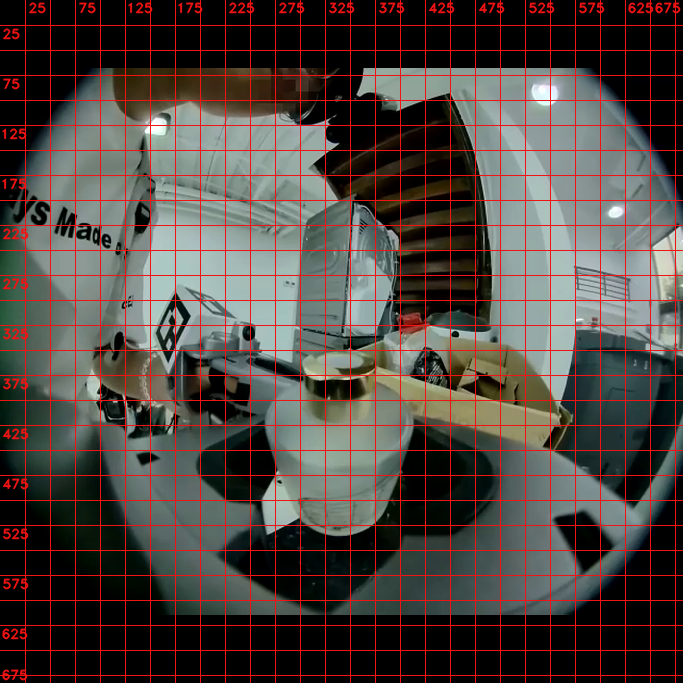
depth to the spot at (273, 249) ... 7.3 ft
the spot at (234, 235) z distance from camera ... 5.8 ft
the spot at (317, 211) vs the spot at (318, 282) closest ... the spot at (318, 282)
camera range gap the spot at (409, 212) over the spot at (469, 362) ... 2.2 ft
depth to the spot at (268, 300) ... 7.6 ft
